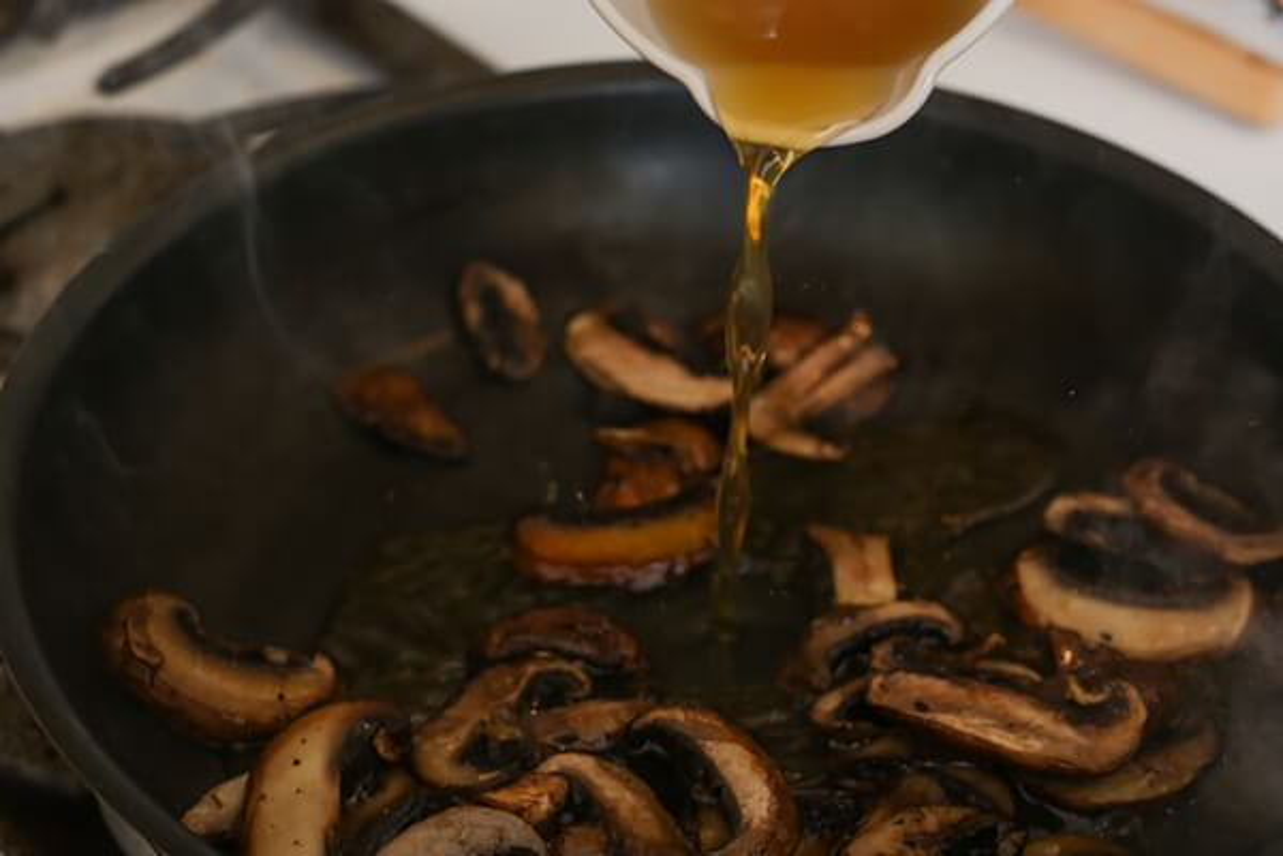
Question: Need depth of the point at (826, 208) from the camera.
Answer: About 0.455m

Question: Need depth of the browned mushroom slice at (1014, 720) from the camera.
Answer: About 0.366m

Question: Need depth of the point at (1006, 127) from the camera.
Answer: About 0.433m

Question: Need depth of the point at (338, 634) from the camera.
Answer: About 0.403m

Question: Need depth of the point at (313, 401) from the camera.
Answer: About 0.439m

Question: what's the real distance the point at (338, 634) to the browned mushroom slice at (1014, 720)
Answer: About 0.123m

